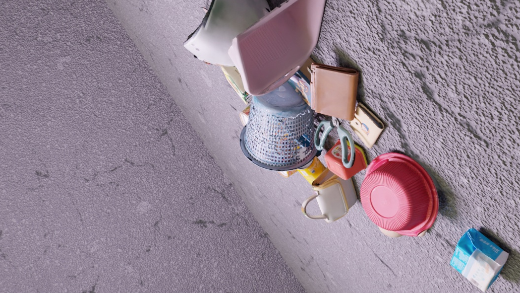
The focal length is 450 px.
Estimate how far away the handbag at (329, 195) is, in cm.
132.9
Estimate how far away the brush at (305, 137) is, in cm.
136.1
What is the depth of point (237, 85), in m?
1.403
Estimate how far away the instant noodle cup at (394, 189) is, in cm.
100.7
